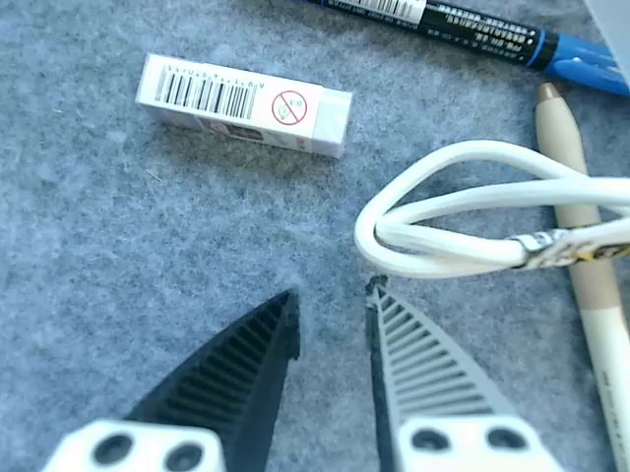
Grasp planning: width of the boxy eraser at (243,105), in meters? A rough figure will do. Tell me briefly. In reality, the boxy eraser at (243,105) is 0.02 m wide.
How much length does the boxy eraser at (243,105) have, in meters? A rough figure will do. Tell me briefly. The real-world length of the boxy eraser at (243,105) comes to approximately 0.06 m.
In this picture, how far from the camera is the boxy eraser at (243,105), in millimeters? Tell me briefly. The z-distance from the camera to the boxy eraser at (243,105) is 123 mm.
